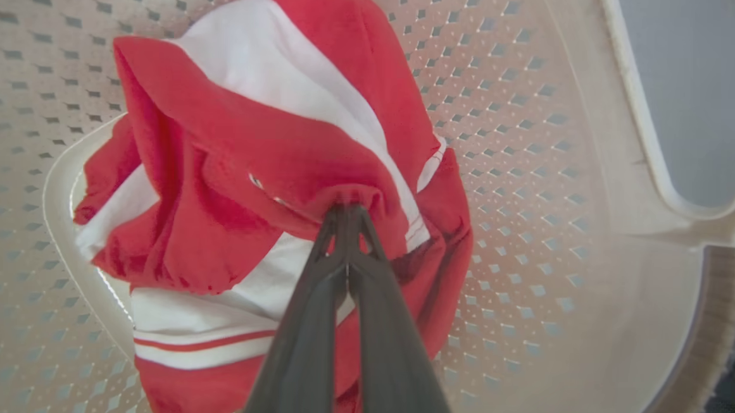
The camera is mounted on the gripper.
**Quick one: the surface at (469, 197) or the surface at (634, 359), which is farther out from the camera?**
Between the surface at (634, 359) and the surface at (469, 197), the object deeper in the scene is the surface at (469, 197).

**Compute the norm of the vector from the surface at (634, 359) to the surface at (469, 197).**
The estimated distance from the surface at (469, 197) to the surface at (634, 359) is 13.1 centimeters.

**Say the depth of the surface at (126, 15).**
The image puts the surface at (126, 15) at a depth of 12.0 centimeters.

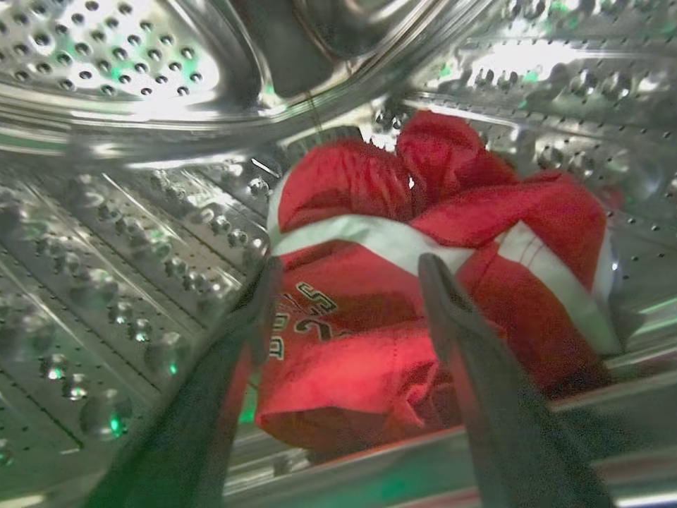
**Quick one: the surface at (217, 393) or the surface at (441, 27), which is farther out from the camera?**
Between the surface at (441, 27) and the surface at (217, 393), the object deeper in the scene is the surface at (441, 27).

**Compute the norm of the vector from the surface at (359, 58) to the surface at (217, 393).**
The estimated distance from the surface at (217, 393) to the surface at (359, 58) is 30.5 centimeters.

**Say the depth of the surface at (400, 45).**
The image puts the surface at (400, 45) at a depth of 28.6 centimeters.

